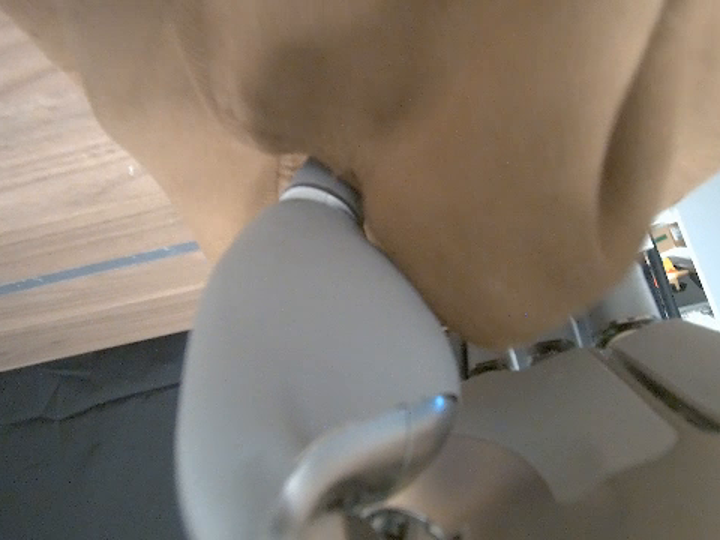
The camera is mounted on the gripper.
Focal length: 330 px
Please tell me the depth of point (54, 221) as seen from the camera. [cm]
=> Approximately 25.8 centimeters.
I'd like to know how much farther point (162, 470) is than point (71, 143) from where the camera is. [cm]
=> Approximately 46.7 centimeters.
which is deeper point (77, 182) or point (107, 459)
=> Point (107, 459).
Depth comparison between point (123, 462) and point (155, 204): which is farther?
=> Point (123, 462).
